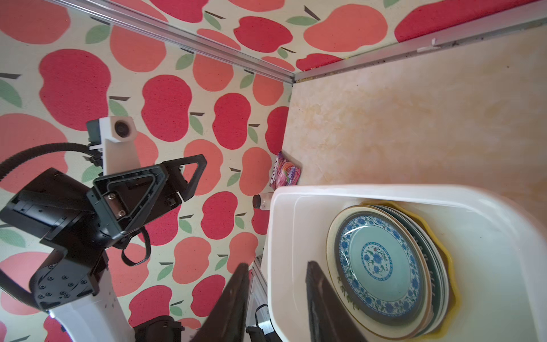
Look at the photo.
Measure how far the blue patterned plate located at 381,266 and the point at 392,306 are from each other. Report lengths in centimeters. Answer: Just about 4.9 cm.
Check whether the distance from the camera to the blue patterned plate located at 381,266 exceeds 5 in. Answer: yes
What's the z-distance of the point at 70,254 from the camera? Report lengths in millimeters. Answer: Somewhere near 230 mm.
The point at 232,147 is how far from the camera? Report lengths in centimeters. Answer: Approximately 70.7 cm.
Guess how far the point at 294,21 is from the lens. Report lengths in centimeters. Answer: The depth is 40.6 cm.
